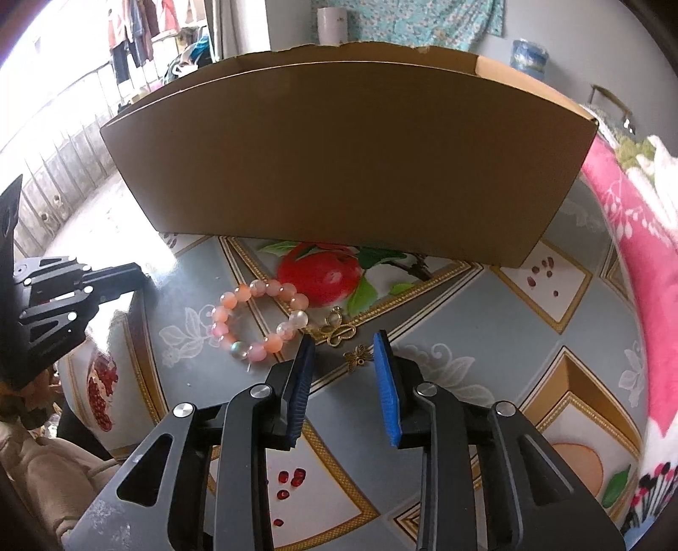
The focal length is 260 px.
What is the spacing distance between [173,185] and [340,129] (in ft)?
0.398

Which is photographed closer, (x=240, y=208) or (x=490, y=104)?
(x=490, y=104)

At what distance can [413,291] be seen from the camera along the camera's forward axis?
150 mm

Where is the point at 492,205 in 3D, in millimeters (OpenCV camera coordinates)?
(75, -38, 117)

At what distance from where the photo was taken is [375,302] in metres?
0.147

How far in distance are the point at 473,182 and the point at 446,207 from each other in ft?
0.071

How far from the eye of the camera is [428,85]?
0.075 metres

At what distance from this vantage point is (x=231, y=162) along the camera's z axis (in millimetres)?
122

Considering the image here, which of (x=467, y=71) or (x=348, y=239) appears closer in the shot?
(x=348, y=239)

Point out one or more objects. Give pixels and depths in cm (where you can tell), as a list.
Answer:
- tall cardboard box (348, 161): 11.4 cm
- pink beaded bracelet (258, 318)
- pink blanket (636, 237)

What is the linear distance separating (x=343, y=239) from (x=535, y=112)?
13.1 centimetres

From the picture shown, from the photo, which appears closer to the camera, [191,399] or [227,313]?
[191,399]

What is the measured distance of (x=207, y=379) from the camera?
0.404 ft

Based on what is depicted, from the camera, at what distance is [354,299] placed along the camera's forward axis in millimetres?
149

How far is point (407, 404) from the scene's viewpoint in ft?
0.252

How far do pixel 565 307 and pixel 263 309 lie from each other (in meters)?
0.196

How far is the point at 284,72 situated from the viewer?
0.078 meters

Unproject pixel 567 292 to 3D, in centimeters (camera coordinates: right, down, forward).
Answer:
(15.5, 0.9, 13.6)
